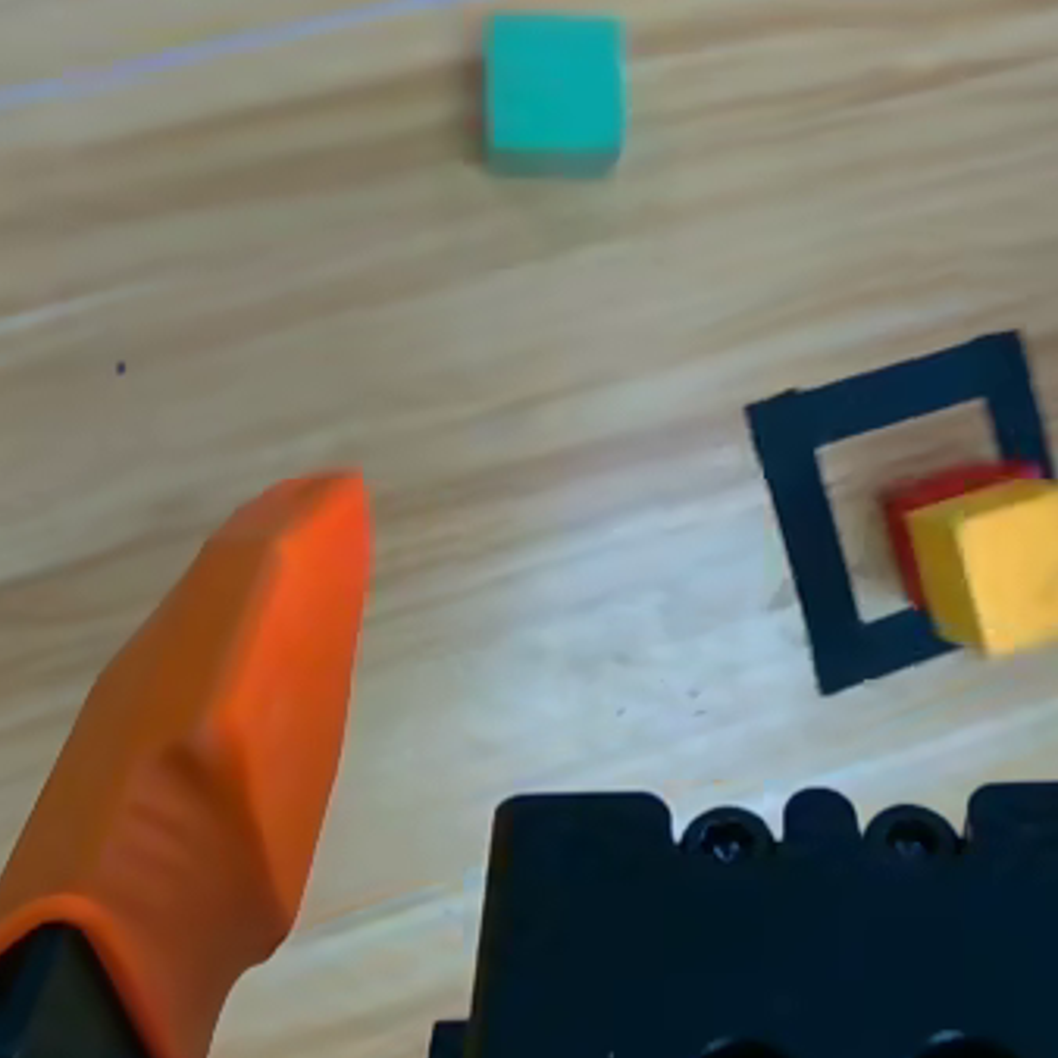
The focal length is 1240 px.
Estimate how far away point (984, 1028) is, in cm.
6.3
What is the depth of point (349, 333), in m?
0.394
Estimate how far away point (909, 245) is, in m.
0.422
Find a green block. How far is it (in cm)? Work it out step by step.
Position in the image: (555, 89)
Edges: (483, 95), (624, 95)
Size in the image = 624 - 483 = 141 px
Physical size: about 4.1 cm
Depth = focal length * physical size / size in the image = 1240 * 4.1 / 141 = 36.1 cm
